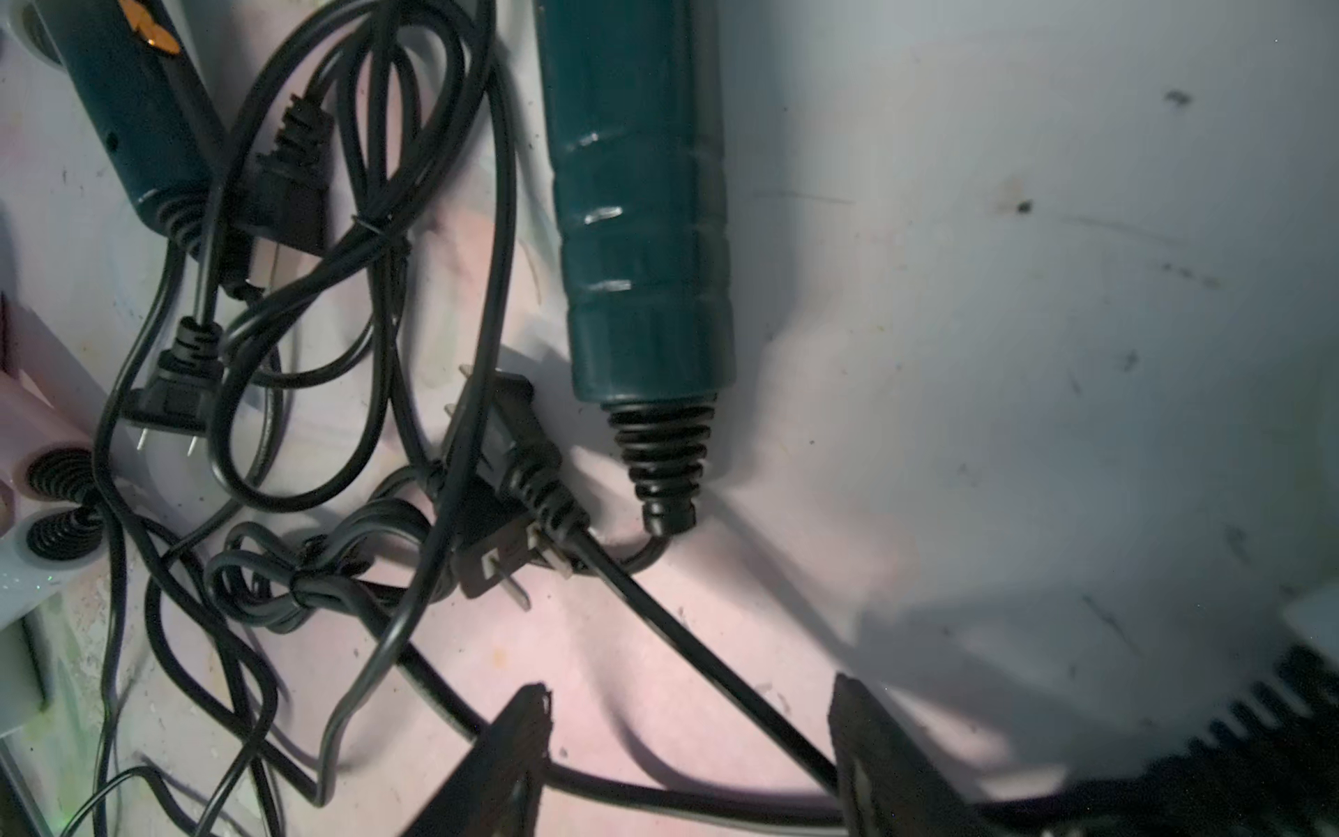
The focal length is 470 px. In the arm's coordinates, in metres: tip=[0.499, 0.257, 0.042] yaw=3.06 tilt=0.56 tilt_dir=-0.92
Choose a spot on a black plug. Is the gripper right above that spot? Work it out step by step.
Black plug: at (286, 201)
Spot straight below the gripper: (704, 661)
Gap right in the image ~ -0.133 m
Gap up in the image ~ 0.113 m
Image right, in the arm's axes = (cos(yaw), sin(yaw)) = (cos(3.06), sin(3.06)) = (-0.997, 0.082)
Image up, in the arm's axes = (-sin(yaw), cos(yaw)) = (-0.082, -0.997)
Move = gap right * image right + gap up * image up = -0.133 * (-0.997, 0.082) + 0.113 * (-0.082, -0.997) = (0.123, -0.124) m
New position = tip + move = (0.499, 0.257) + (0.123, -0.124) = (0.622, 0.133) m
Length of the move = sqrt(0.123**2 + (-0.124)**2) = 0.175 m
Lined up (within 0.02 m)? 0.175 >= 0.02, so no
